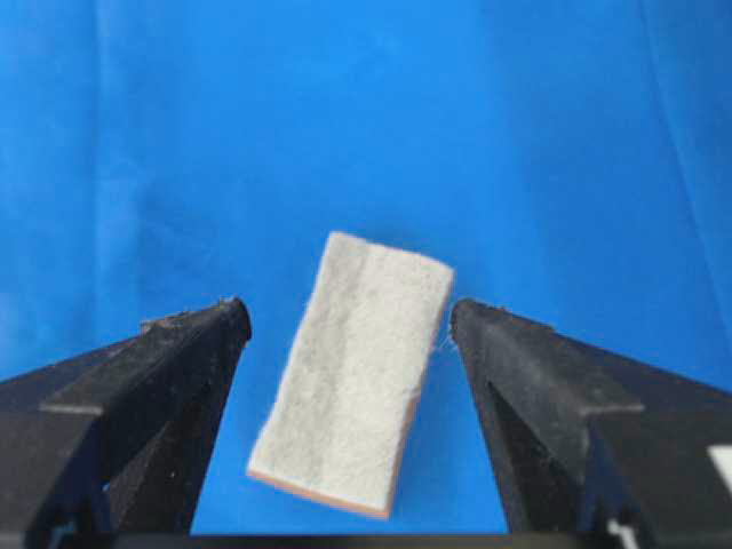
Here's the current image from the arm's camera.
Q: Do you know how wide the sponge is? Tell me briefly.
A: The span of the sponge from edge to edge is 5.4 cm.
